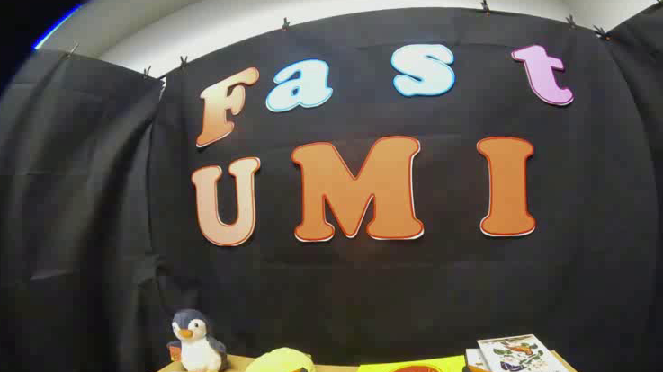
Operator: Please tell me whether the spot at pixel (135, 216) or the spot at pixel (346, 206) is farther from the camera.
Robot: spot at pixel (135, 216)
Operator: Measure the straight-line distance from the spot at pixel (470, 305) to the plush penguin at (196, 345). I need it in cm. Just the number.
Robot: 75.8
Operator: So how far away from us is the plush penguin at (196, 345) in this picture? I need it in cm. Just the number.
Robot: 62.3
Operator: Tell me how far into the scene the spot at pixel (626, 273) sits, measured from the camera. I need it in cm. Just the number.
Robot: 49.4
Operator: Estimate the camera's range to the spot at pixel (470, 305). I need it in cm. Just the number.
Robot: 64.9
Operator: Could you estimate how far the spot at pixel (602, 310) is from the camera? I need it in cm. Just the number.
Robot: 50.1
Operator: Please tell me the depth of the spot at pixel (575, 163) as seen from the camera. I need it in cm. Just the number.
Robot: 62.9
